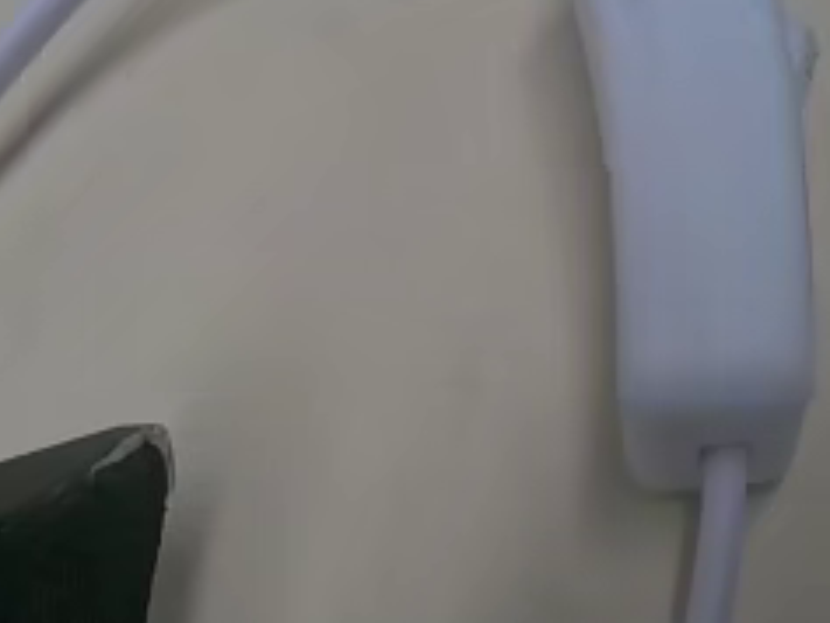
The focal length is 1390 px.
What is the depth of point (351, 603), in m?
0.112
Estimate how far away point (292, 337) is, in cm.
12.6
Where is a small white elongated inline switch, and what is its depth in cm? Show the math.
Position in the image: (698, 57)
Edge pixels: (604, 138), (799, 114)
Span in the image = √((799 − 604)² + (138 − 114)²) = 196 px
Actual span ≈ 1.5 cm
Depth = focal length × actual span ÷ span in the image = 1390 × 1.5 ÷ 196 = 10.6 cm
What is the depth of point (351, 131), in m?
0.138
